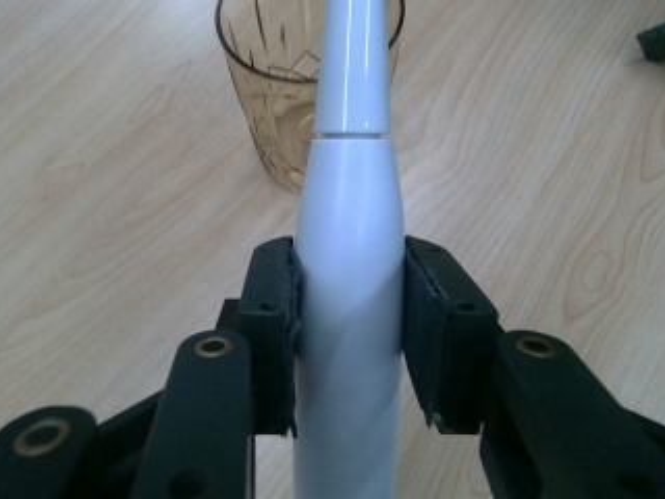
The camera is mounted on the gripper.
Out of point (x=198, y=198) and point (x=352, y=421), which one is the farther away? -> point (x=198, y=198)
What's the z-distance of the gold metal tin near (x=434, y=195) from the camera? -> not found
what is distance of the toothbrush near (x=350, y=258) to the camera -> around 92 mm
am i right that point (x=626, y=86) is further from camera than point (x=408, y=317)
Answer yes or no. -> yes
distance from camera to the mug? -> around 183 mm
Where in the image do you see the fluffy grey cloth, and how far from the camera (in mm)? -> not in frame
